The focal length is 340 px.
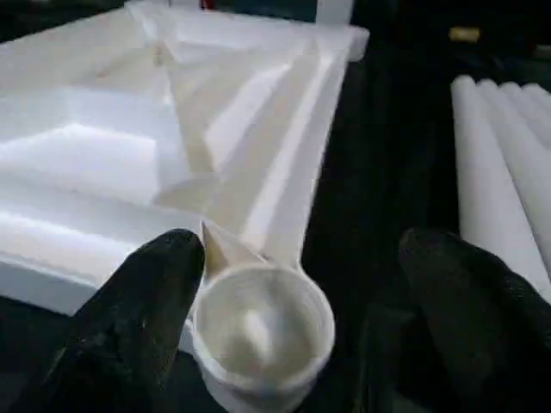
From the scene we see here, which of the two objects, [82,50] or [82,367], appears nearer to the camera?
[82,367]

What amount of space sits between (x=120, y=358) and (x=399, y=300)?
0.160 metres

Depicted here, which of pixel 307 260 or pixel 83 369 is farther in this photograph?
pixel 307 260

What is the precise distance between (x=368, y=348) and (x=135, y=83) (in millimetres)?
356

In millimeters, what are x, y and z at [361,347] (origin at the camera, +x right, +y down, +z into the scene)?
(41, 68, 167)

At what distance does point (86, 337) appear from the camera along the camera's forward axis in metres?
0.062

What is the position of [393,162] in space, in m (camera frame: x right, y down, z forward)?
(0.106, -0.043, 0.310)

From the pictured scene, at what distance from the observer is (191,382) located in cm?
14.0

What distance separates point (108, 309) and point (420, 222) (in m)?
0.222

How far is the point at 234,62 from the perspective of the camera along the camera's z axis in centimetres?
45.5

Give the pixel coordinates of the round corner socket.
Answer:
(263, 326)

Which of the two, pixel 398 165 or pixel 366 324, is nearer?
pixel 366 324

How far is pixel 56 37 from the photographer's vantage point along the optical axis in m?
0.407

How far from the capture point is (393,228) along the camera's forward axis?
9.35 inches

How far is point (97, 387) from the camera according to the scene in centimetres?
6.1

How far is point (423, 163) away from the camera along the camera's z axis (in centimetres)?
31.3

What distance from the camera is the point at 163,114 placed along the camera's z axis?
301 mm
